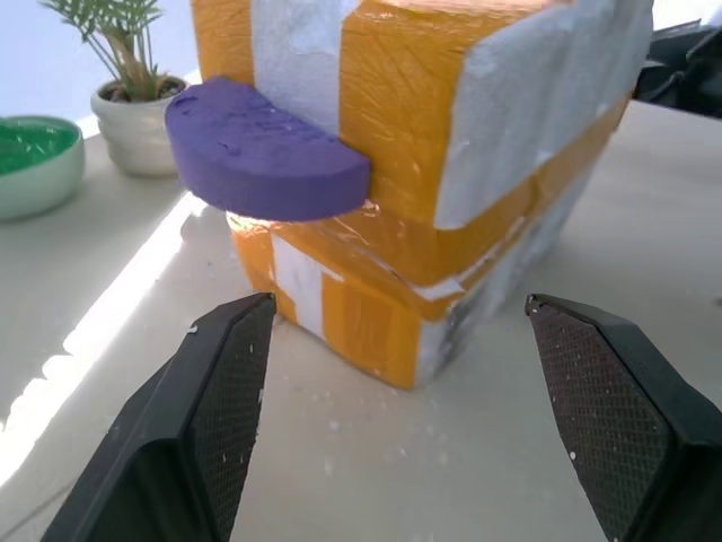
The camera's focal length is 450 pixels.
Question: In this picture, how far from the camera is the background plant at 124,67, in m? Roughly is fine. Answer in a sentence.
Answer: The camera sees the background plant at 124,67 at a depth of 0.41 meters.

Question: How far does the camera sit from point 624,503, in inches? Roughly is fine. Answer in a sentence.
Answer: The camera sees point 624,503 at a depth of 3 inches.

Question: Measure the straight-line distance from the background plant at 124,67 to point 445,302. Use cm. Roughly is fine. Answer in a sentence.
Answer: The actual distance between the background plant at 124,67 and point 445,302 is close to 39 centimeters.

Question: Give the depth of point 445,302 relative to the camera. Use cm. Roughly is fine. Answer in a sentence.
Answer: Point 445,302 appears at a camera distance of 21 centimeters.

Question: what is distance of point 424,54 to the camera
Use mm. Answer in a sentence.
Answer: Relative to the camera, point 424,54 sits at a depth of 131 millimeters.

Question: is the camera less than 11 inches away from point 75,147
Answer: no

